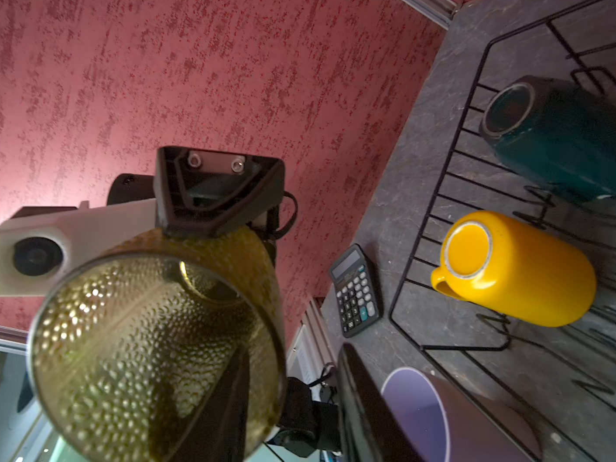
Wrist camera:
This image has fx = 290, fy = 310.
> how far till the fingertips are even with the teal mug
17.2 cm
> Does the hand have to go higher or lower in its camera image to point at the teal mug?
Up
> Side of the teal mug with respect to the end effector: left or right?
Right
